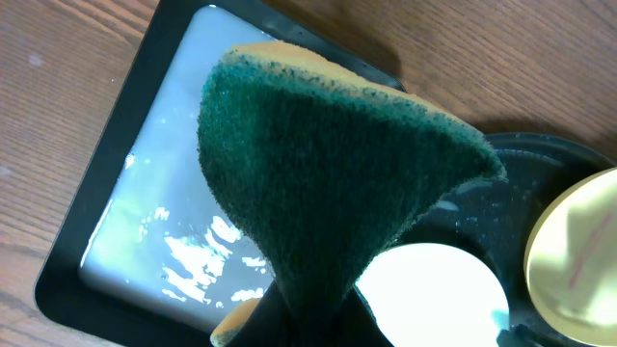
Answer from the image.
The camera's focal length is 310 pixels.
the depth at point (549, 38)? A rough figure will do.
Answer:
Estimated at 28 centimeters.
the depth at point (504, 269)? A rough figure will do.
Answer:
Estimated at 30 centimeters.
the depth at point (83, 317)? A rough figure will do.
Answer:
Estimated at 24 centimeters.
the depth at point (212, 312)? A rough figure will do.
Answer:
Estimated at 28 centimeters.
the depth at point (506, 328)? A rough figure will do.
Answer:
Estimated at 31 centimeters.
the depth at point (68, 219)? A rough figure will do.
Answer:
Estimated at 21 centimeters.
